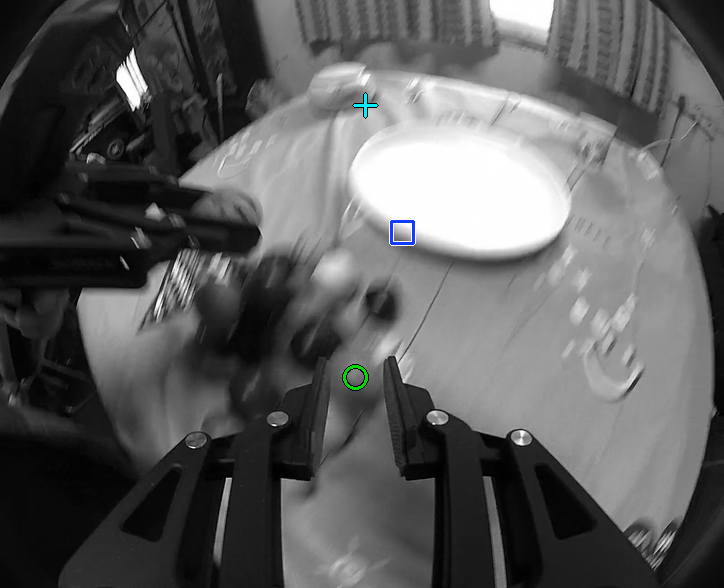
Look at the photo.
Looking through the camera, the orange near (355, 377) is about 0.17 metres away.
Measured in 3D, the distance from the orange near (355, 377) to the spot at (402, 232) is 0.13 metres.
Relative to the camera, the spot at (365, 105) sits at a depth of 0.47 metres.
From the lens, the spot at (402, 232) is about 0.24 metres away.
